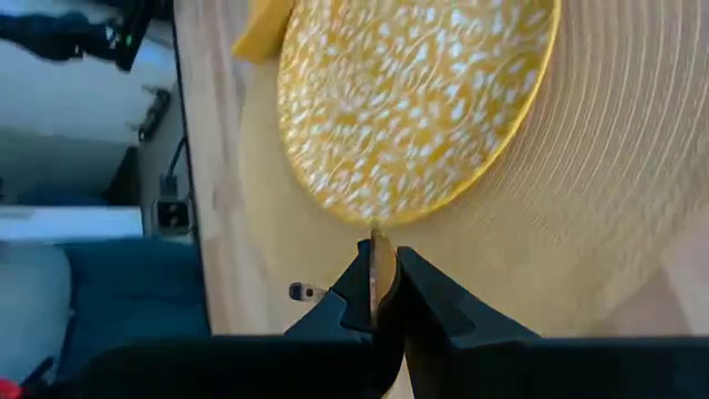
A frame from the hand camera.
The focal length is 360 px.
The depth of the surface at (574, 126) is 16.4 centimeters.
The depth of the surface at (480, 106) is 18.9 centimeters.
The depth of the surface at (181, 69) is 55.9 centimeters.
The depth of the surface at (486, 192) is 19.3 centimeters.
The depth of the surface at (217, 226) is 44.2 centimeters.
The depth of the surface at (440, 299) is 7.1 centimeters.
